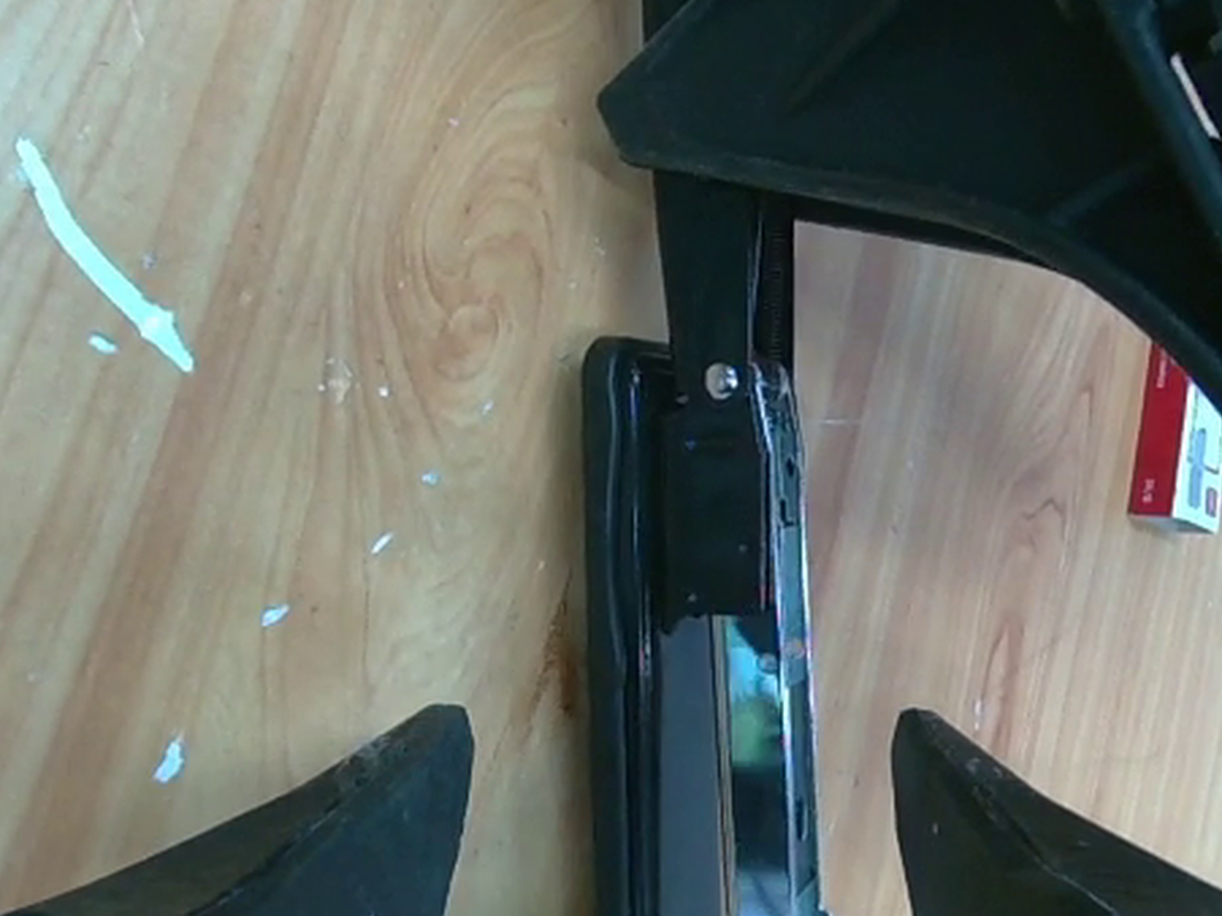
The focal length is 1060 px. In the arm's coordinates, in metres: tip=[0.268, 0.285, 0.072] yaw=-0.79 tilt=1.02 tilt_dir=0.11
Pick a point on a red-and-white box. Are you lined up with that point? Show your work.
Red-and-white box: at (1174, 494)
Going straight down, the gripper lands at: (457, 676)
Error right in the image ≈ 0.258 m
Error up in the image ≈ 0.027 m
Image right, in the arm's axes = (cos(yaw), sin(yaw)) = (cos(-0.79), sin(-0.79)) = (0.704, -0.710)
Image up, in the arm's axes = (-sin(yaw), cos(yaw)) = (0.710, 0.704)
Move = error right × image right + error up × image up = 0.258 × (0.704, -0.710) + 0.027 × (0.710, 0.704) = (0.201, -0.164) m
Target = tip + move = (0.268, 0.285) + (0.201, -0.164) = (0.469, 0.121) m
Length of the move = √(0.201² + (-0.164)²) = 0.259 m
Lined up (within 0.02 m)? 0.259 ≥ 0.02, so no
